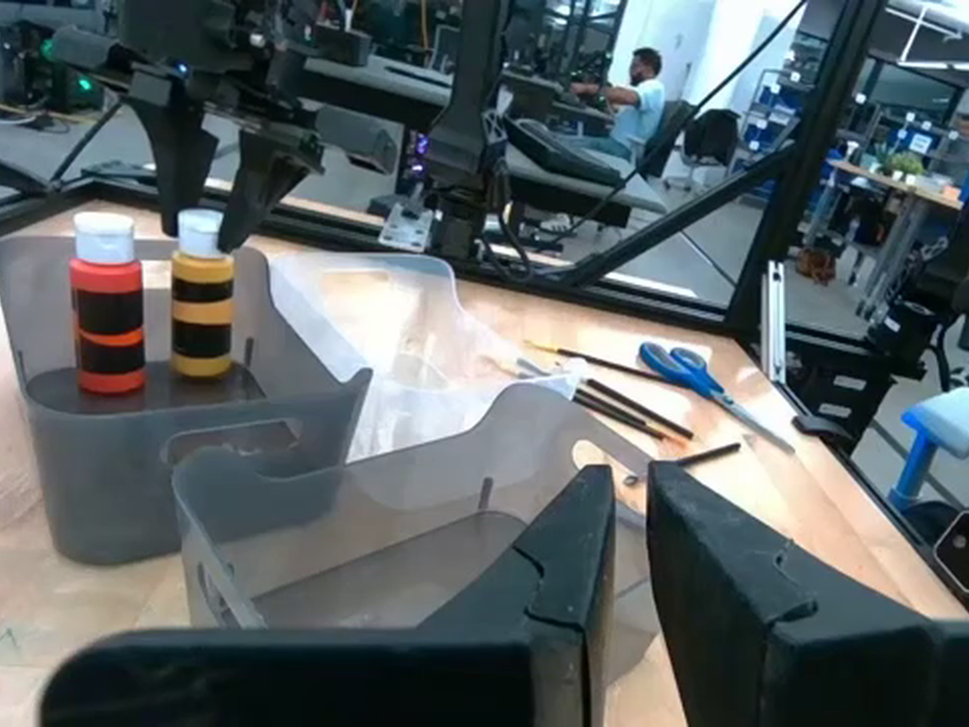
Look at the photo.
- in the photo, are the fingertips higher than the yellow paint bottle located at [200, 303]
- No.
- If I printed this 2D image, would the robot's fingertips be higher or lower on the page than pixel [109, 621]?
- Higher.
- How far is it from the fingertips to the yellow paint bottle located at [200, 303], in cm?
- Approximately 38.2 cm.
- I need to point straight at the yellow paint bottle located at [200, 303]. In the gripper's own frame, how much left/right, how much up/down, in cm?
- Left by 23.8 cm / down by 4.1 cm.
